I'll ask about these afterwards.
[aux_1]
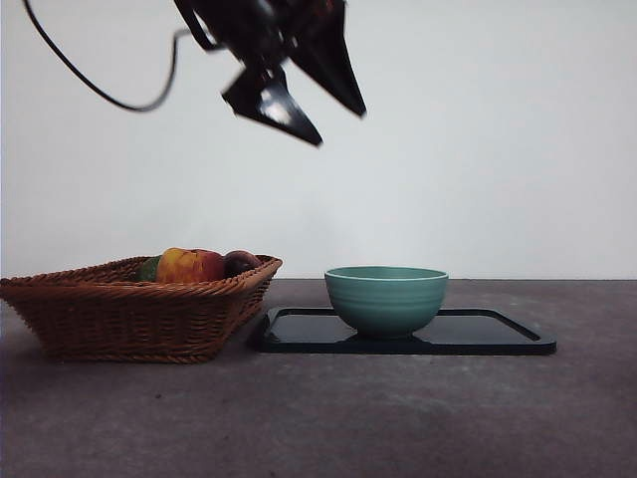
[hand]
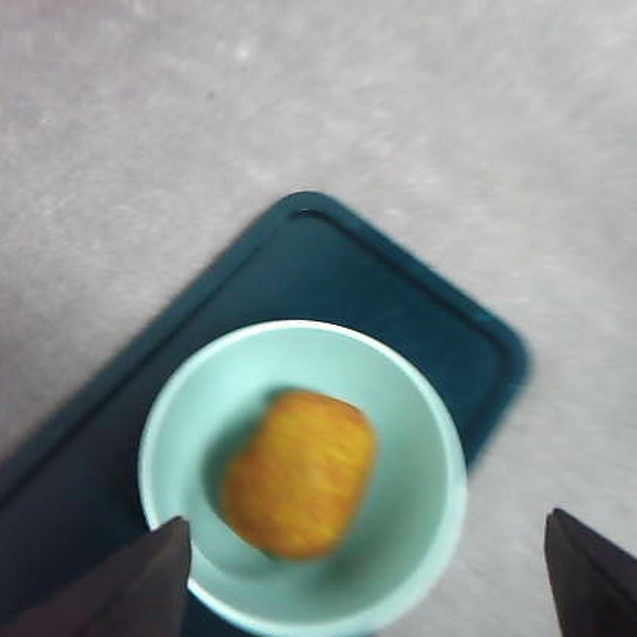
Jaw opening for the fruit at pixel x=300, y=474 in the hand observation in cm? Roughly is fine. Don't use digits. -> Five centimetres
